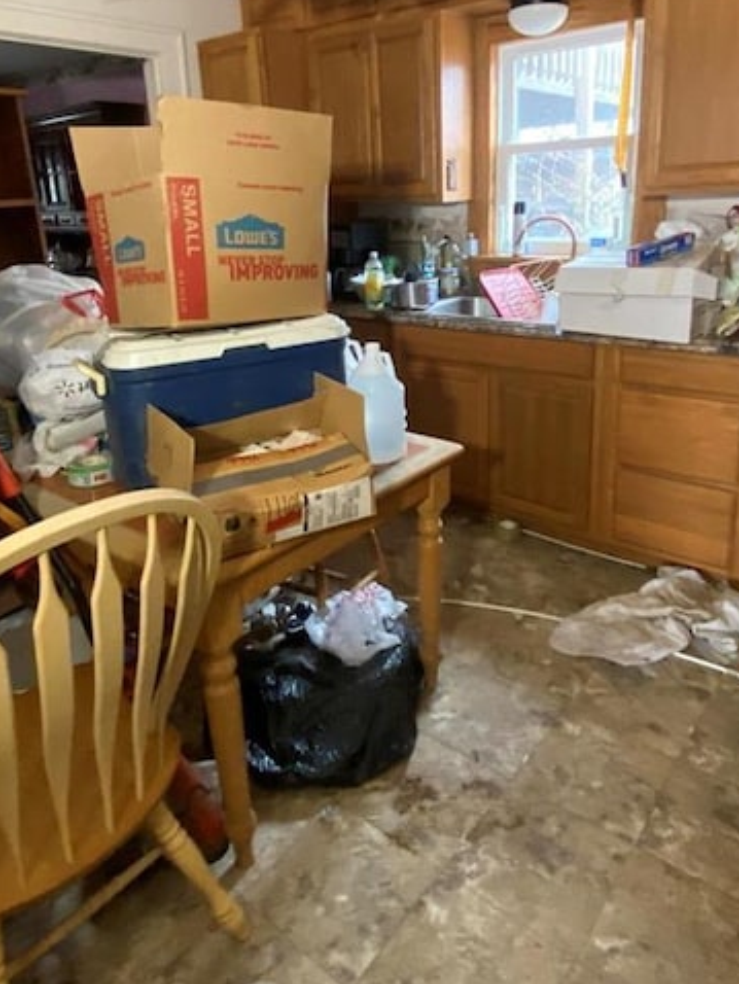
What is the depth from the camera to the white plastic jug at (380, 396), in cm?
161.1
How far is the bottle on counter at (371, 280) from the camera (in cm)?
302.5
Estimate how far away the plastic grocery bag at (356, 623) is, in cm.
178.9
